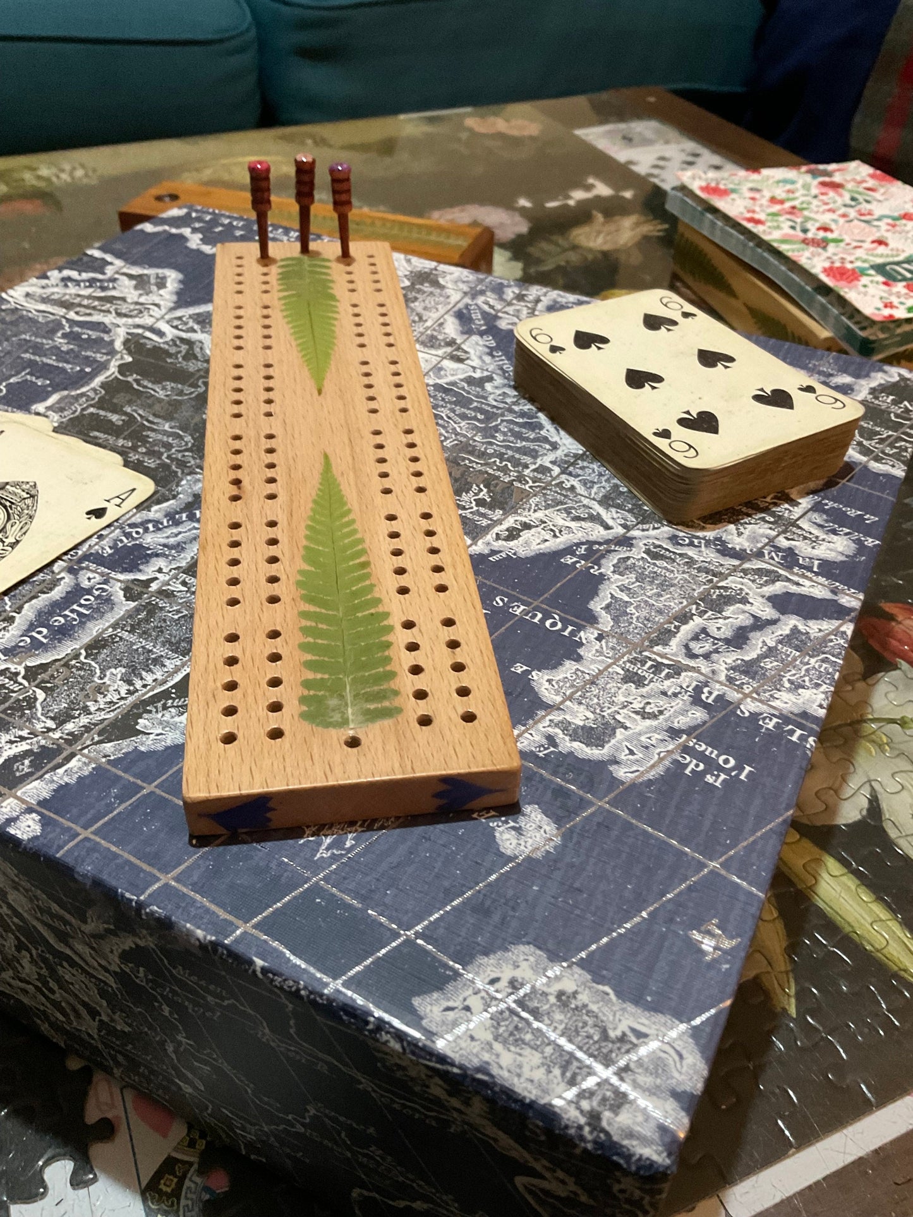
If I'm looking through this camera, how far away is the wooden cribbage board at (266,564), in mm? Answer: Somewhere near 401 mm.
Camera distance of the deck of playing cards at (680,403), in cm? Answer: Roughly 44.9 cm.
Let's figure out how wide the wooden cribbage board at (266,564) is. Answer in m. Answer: The wooden cribbage board at (266,564): about 0.076 m.
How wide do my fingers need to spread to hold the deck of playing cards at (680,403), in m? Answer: Close to 0.062 m.
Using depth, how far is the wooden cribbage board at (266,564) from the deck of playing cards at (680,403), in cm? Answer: I'd say 14.3 cm.
